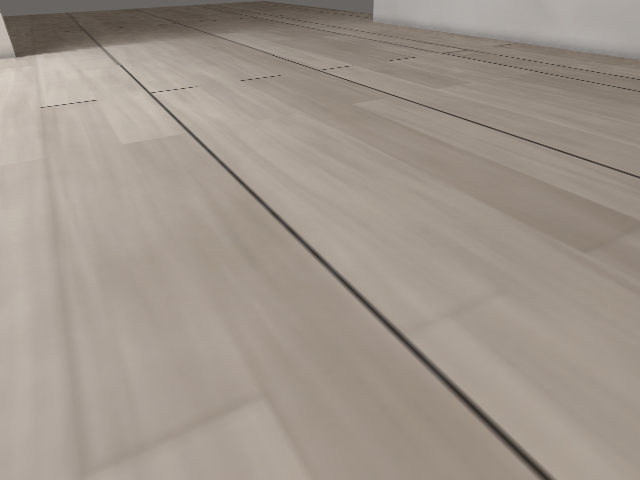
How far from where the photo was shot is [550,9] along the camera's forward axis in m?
1.54

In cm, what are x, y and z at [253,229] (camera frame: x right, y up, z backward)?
(-7.8, 1.2, -52.9)

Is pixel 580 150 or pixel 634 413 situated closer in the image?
pixel 634 413

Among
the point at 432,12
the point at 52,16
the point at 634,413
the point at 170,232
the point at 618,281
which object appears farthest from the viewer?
the point at 52,16

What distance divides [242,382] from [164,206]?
0.33m

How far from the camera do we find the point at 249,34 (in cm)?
205.3

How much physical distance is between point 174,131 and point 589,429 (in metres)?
0.79

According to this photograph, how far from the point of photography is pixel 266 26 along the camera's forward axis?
2.31 meters

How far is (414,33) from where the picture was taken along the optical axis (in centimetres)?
196.0

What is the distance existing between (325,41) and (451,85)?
861 millimetres

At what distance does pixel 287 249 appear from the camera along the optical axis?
49.0 cm

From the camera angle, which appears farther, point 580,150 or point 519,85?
point 519,85

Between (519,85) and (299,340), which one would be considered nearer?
(299,340)

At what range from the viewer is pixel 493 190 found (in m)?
0.60

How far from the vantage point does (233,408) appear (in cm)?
31.5

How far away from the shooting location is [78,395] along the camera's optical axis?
0.33m

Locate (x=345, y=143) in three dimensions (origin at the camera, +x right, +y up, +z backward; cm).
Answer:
(4.4, 16.5, -77.5)

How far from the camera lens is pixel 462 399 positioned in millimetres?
317

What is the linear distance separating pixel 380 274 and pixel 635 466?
0.789 feet

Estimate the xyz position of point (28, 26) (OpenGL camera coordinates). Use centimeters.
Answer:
(-165.9, 121.5, -257.4)

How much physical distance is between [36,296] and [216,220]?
0.20 metres

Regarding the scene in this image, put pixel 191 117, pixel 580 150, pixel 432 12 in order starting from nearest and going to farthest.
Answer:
pixel 580 150, pixel 191 117, pixel 432 12

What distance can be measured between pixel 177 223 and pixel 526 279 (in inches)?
15.38
